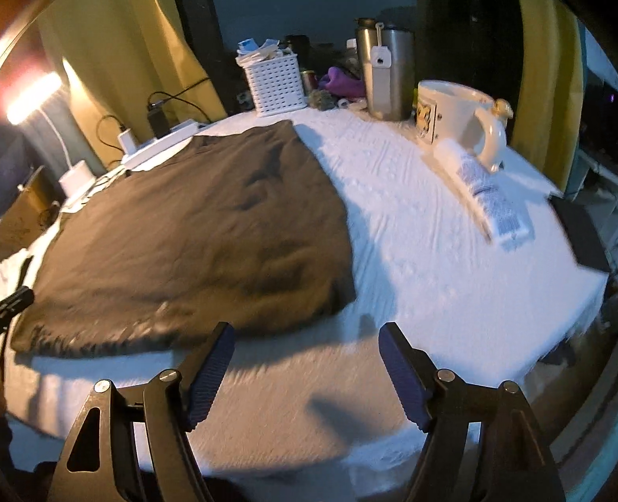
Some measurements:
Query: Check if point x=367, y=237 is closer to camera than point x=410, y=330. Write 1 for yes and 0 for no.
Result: 0
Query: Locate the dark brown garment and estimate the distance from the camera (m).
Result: x=198, y=237, 0.203m
